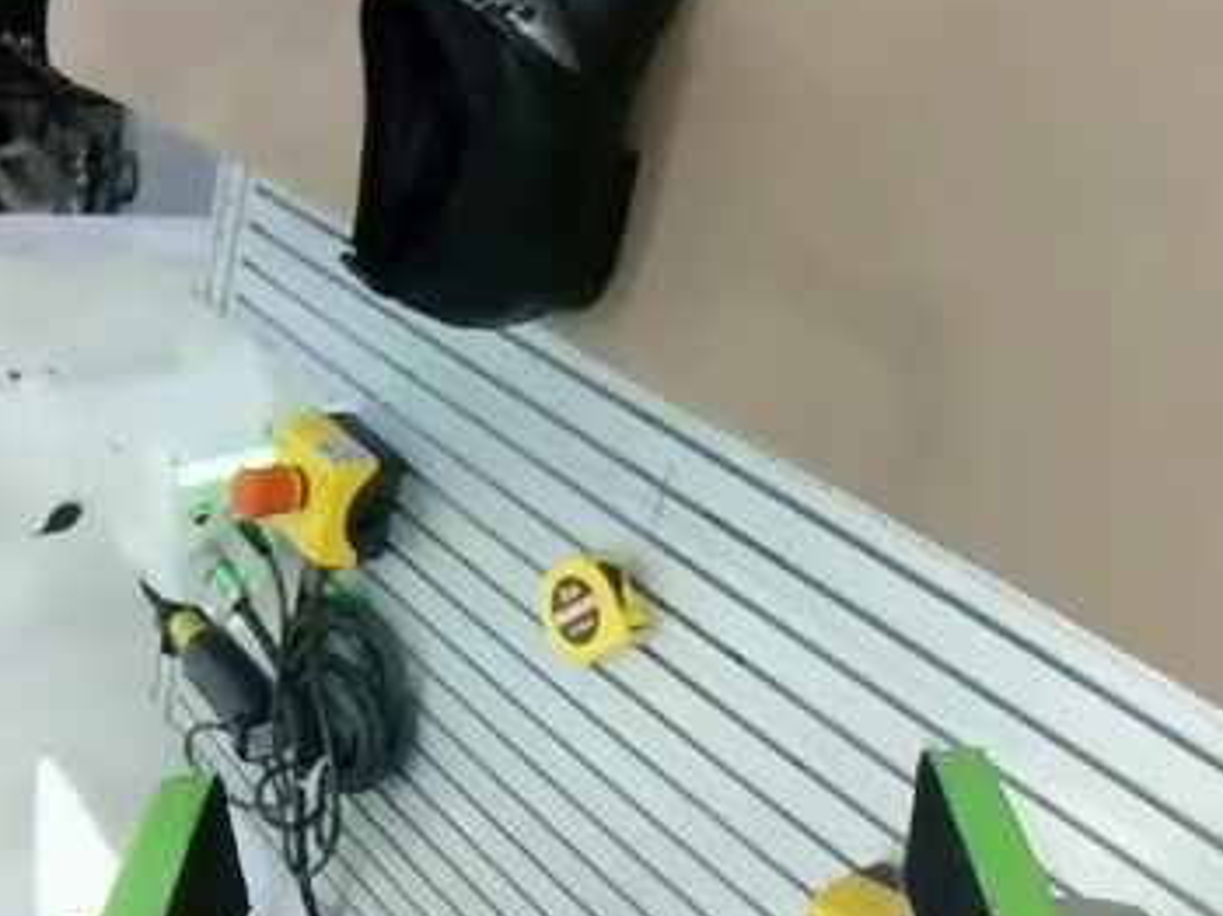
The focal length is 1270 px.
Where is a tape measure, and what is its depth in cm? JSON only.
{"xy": [595, 610], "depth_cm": 69.2}
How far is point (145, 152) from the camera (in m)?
2.798
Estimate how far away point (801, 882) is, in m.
0.622
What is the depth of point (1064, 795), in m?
0.509
